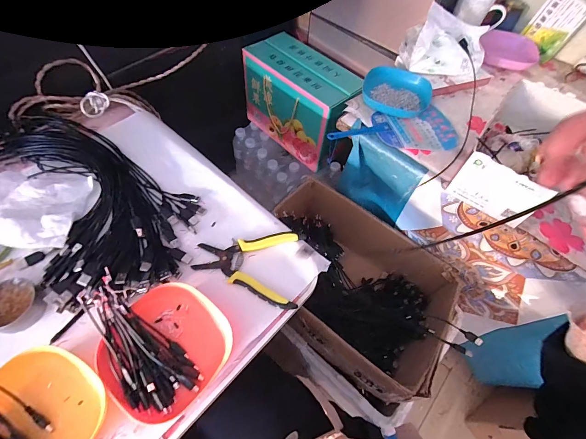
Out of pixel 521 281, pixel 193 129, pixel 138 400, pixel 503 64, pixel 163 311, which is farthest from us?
pixel 193 129

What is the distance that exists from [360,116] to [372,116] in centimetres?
2.7

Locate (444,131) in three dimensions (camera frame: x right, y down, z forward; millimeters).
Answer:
(298, -174, 596)

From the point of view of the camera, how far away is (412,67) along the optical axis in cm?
65.1

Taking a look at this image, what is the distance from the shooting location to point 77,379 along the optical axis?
0.36 m

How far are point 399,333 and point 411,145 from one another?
1.372 feet

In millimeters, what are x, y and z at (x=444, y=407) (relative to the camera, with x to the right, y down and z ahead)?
(405, 502, 813)

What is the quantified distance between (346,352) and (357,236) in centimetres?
30.1

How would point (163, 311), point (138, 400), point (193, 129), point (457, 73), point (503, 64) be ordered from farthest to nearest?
point (193, 129) > point (503, 64) > point (457, 73) > point (163, 311) > point (138, 400)

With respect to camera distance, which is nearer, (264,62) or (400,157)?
(400,157)

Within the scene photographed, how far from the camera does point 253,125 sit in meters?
1.02

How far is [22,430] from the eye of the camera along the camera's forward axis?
325 millimetres

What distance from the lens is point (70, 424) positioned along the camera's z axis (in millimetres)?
338

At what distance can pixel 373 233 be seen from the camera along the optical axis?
0.75 metres

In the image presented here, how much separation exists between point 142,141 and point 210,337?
0.40 meters

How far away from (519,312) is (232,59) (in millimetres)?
943

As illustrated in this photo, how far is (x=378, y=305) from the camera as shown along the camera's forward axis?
710 mm

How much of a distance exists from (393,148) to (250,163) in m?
0.57

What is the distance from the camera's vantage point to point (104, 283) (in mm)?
381

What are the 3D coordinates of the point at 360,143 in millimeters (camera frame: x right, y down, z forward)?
(134, -151, 605)

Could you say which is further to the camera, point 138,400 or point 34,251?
point 34,251

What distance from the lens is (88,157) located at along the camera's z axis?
516 millimetres

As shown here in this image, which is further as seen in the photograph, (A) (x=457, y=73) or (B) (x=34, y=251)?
(A) (x=457, y=73)
